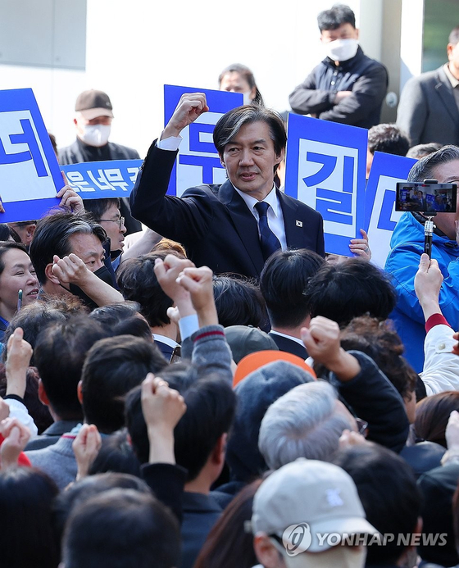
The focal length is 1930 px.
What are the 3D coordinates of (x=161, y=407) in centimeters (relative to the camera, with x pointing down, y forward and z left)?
(30, 464, 16)

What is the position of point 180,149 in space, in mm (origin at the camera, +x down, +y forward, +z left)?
(-798, 11461, 290)

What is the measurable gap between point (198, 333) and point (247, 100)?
9873 mm

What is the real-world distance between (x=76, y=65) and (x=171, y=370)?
1479 centimetres

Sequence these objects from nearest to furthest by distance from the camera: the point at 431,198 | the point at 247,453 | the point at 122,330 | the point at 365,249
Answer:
the point at 247,453 < the point at 122,330 < the point at 431,198 < the point at 365,249

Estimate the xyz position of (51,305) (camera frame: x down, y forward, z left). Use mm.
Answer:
(91, 8211, 758)

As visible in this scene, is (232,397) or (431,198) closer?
(232,397)

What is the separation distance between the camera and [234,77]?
16297 mm

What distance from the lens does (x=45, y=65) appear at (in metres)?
19.6

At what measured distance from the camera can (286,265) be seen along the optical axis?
303 inches

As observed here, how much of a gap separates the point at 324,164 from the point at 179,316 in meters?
4.87

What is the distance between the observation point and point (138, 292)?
8.39 metres

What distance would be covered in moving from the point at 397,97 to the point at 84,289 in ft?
41.9

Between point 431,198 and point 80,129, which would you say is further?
point 80,129

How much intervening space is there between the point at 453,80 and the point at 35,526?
13.1 meters

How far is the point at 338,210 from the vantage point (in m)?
11.2

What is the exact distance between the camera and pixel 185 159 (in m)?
11.5

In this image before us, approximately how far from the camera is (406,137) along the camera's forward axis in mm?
14891

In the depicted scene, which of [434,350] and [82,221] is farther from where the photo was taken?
[82,221]

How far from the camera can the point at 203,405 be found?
4.87 meters

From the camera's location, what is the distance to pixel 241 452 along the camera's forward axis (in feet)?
17.6

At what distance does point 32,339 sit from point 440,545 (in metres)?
3.16

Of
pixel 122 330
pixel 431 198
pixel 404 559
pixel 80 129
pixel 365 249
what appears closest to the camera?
pixel 404 559
